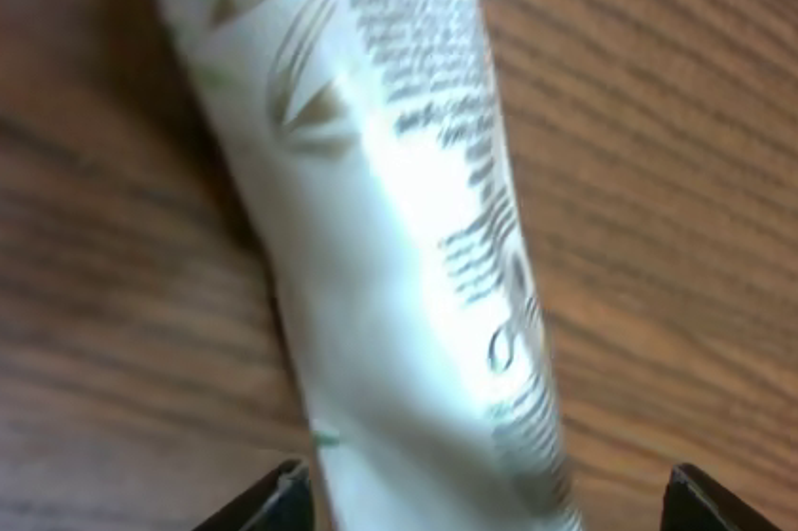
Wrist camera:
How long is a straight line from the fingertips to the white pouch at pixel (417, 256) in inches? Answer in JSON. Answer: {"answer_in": 1.5}
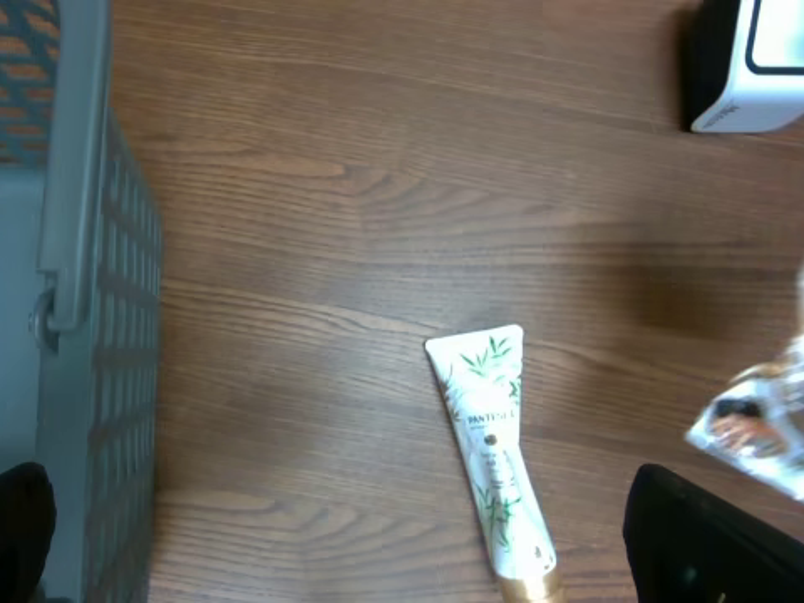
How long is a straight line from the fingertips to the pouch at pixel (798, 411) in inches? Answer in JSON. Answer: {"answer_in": 13.4}
